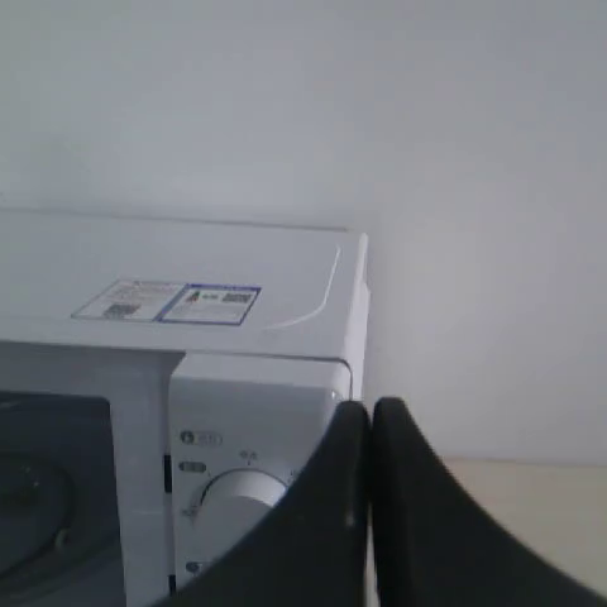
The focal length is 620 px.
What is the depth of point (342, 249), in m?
0.504
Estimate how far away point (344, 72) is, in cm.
53.0
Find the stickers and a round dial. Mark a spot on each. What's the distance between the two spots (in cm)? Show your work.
Stickers: pixel (178, 305), depth ~ 36.1 cm
Round dial: pixel (243, 492), depth ~ 28.1 cm
Gap across the image ~ 9.7 cm
Depth gap = 36.1 - 28.1 = 8.0 cm
Total distance = sqrt(gap across the image**2 + depth gap**2) = sqrt(9.7**2 + 8.0**2) = 12.6 cm
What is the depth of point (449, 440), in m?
0.649
